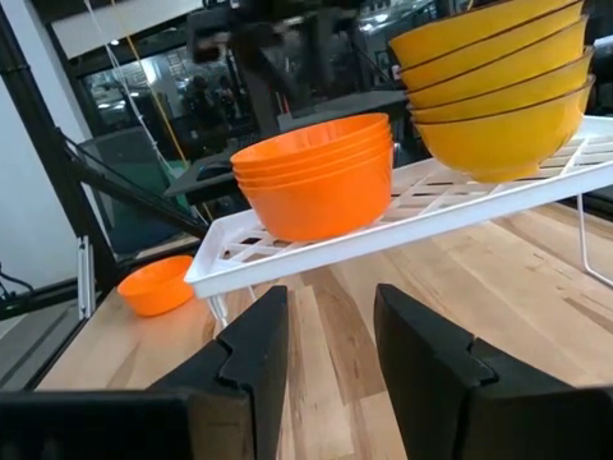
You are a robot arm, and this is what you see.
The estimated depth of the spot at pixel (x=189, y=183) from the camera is 128.0 centimeters.
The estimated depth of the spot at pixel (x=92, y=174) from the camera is 70.0 centimeters.
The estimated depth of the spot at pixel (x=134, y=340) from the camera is 54.5 centimeters.
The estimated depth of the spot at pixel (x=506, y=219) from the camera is 58.3 centimeters.
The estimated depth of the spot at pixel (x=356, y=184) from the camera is 27.1 centimeters.
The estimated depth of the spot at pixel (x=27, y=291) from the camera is 81.8 centimeters.
